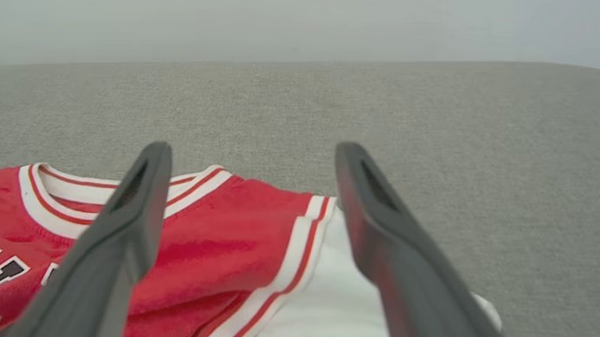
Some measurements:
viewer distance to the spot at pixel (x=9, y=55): 638 mm
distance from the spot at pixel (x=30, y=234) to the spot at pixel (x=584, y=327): 330 mm
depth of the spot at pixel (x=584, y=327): 246 mm
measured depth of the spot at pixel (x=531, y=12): 594 mm
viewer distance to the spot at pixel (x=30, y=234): 262 mm
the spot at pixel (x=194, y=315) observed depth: 220 mm
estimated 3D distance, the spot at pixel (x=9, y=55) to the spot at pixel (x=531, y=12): 802 mm
